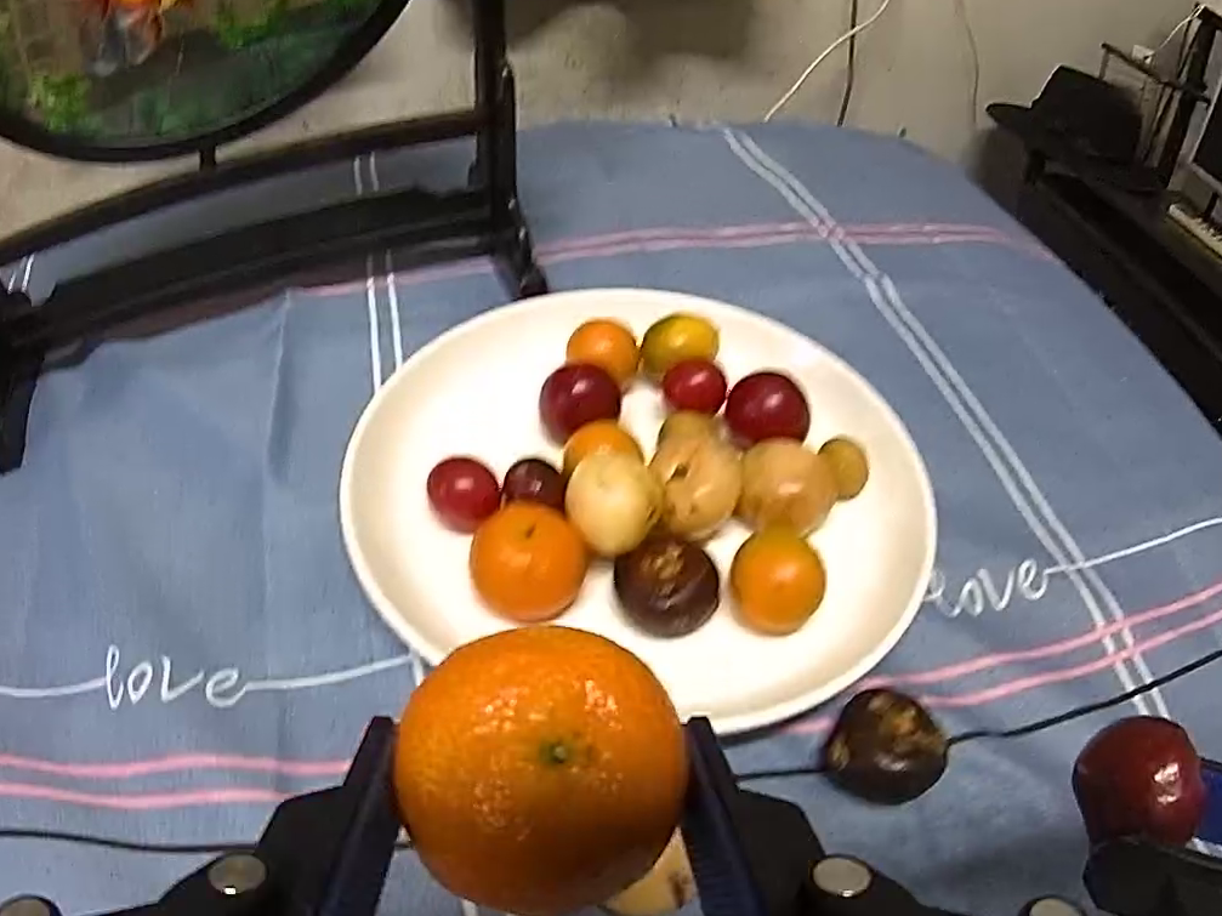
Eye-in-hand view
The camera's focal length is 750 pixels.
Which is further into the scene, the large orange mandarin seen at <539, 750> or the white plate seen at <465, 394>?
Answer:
the white plate
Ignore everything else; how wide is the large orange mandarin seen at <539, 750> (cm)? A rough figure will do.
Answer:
approx. 4 centimeters
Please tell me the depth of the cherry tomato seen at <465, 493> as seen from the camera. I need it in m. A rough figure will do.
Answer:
approx. 0.30 meters
